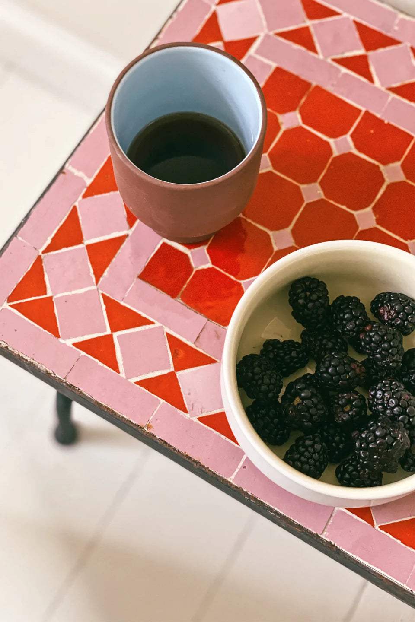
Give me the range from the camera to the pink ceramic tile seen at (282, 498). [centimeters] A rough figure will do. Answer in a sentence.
From where the picture was taken, the pink ceramic tile seen at (282, 498) is about 50 cm away.
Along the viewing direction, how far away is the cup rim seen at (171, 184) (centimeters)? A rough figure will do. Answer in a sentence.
From the viewpoint of this photo, the cup rim seen at (171, 184) is 44 cm away.
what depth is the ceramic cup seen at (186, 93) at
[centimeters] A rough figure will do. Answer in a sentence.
The camera sees the ceramic cup seen at (186, 93) at a depth of 50 cm.
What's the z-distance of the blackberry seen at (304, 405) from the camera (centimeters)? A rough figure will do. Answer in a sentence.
Looking through the camera, the blackberry seen at (304, 405) is about 46 cm away.
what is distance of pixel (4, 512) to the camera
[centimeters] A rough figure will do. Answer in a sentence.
Looking through the camera, pixel (4, 512) is about 65 cm away.
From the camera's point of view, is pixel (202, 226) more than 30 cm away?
Yes
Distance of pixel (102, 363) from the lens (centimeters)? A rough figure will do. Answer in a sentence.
Pixel (102, 363) lies at roughly 51 cm from the camera.
